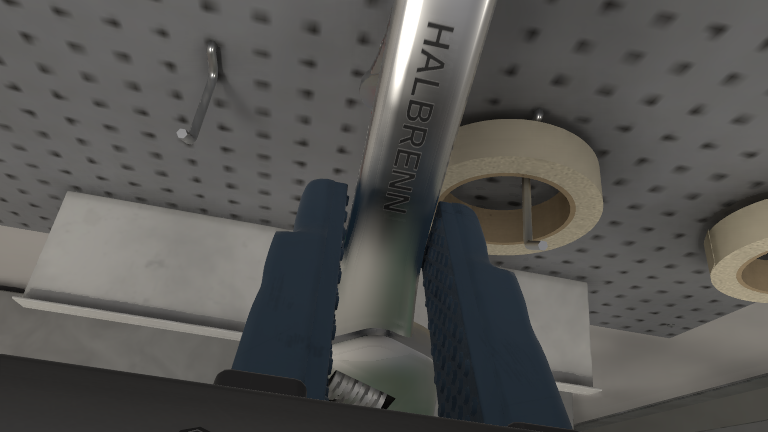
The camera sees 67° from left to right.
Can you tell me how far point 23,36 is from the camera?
311 mm

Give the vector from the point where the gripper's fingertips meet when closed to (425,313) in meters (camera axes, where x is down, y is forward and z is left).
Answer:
(0.078, 0.323, -0.034)

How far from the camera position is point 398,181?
13.7 cm

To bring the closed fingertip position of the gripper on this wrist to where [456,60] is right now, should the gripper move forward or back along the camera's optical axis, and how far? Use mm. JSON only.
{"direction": "back", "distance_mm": 28}

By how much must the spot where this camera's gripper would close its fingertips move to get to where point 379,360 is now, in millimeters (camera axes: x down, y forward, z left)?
(37, 5, 2)

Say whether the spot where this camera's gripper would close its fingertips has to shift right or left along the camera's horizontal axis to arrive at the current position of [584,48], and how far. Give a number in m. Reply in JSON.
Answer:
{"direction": "right", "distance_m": 0.095}

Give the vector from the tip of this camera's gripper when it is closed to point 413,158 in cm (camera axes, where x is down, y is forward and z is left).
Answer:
(-1.6, -1.8, -0.6)

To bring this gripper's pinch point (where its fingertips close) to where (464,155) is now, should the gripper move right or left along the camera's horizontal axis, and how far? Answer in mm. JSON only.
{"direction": "right", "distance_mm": 43}

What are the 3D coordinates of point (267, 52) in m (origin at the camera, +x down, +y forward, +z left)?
(-0.085, 0.300, 0.061)

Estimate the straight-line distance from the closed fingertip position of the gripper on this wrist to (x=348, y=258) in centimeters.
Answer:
1.4

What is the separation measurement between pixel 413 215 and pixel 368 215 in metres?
0.011

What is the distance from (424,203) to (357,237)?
19 millimetres

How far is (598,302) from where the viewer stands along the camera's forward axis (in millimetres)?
556

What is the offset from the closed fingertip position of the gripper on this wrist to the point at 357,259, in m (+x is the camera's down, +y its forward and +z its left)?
(0.009, -0.006, 0.007)

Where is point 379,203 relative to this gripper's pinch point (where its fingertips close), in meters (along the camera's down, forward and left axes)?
(-0.005, -0.013, 0.002)

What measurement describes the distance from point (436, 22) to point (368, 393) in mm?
103

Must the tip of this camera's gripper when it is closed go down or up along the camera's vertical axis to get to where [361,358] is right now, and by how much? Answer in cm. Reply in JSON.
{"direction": "down", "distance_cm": 3.7}

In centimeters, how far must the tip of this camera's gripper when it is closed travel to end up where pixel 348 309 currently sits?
2.5

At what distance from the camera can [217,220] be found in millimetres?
480

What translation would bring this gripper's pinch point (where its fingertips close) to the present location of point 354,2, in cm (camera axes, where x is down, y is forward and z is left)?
(-10.0, 11.2, 1.4)
